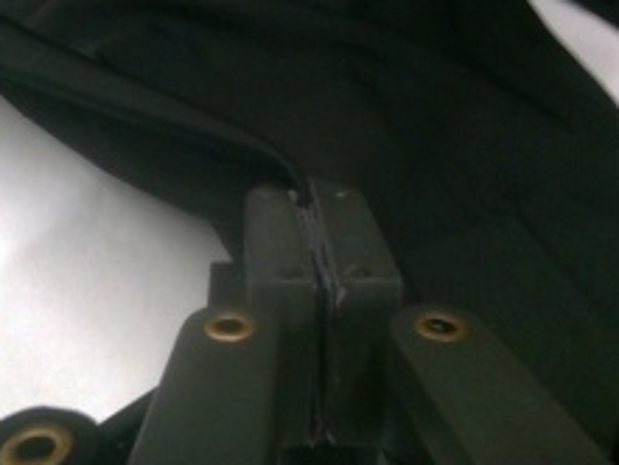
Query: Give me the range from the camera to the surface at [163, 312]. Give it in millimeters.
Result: 136
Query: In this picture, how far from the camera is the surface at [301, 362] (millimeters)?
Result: 83
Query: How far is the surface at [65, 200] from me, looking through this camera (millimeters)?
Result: 138
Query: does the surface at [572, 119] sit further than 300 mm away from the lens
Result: no
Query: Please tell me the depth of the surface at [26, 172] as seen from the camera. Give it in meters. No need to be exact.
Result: 0.14
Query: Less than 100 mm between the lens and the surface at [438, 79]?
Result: no
